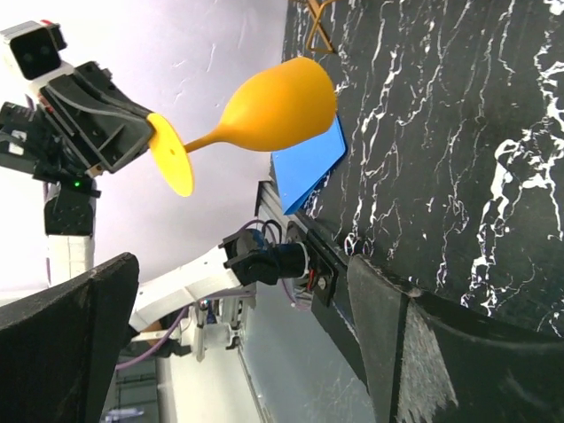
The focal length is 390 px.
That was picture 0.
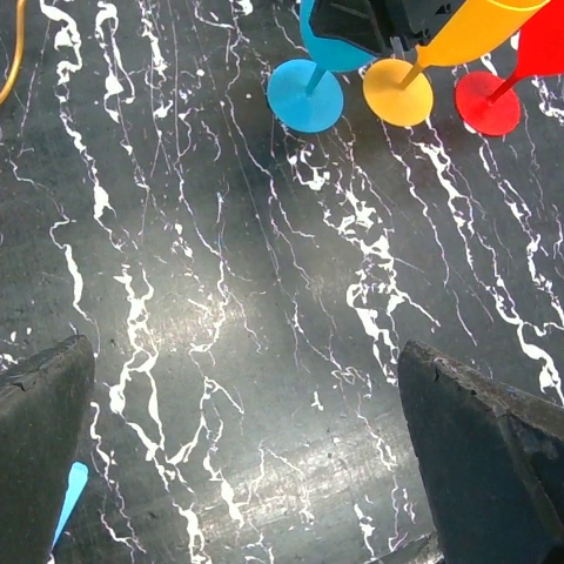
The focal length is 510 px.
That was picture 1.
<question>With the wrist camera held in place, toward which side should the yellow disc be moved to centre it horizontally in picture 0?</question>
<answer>right</answer>
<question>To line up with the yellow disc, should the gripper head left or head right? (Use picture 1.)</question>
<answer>right</answer>
